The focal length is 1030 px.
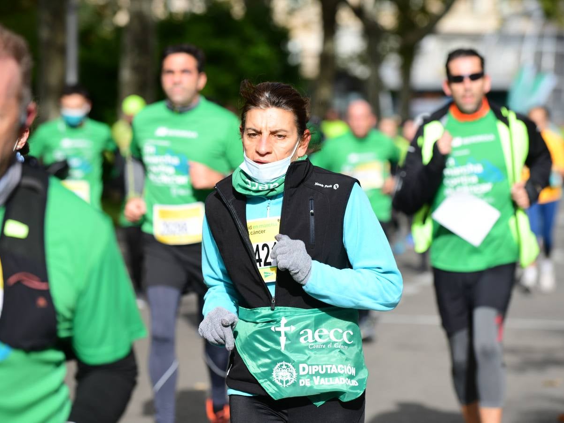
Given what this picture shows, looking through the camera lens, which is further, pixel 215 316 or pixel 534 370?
pixel 534 370

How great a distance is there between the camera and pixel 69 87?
33.8ft

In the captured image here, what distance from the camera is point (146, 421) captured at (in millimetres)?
6328

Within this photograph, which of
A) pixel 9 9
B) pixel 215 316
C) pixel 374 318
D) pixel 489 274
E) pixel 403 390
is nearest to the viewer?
pixel 215 316

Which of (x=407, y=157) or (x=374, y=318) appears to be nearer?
(x=407, y=157)

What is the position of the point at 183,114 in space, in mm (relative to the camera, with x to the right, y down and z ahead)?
(-587, -579, 6175)

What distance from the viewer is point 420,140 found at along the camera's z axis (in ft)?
18.3

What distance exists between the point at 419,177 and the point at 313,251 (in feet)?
7.00

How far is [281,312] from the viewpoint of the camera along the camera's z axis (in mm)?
3453

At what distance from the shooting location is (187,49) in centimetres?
625

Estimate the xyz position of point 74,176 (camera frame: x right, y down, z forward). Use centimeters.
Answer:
(-209, -35, 1039)

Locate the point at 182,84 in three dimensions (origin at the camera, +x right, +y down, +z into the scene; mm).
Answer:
(-586, -749, 6100)

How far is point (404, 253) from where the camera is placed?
16819 mm

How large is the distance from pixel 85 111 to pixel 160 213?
4421mm

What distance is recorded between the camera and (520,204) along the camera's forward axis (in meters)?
5.49

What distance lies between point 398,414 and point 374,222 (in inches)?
131

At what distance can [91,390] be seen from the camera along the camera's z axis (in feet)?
7.82

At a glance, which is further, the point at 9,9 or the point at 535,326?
the point at 9,9

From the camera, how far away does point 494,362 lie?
533 cm

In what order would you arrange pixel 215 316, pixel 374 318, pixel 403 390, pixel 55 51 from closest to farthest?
1. pixel 215 316
2. pixel 403 390
3. pixel 374 318
4. pixel 55 51

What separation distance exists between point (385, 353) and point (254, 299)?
17.2 feet

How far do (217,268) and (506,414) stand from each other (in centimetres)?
345

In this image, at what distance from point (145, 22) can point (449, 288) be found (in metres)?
13.1
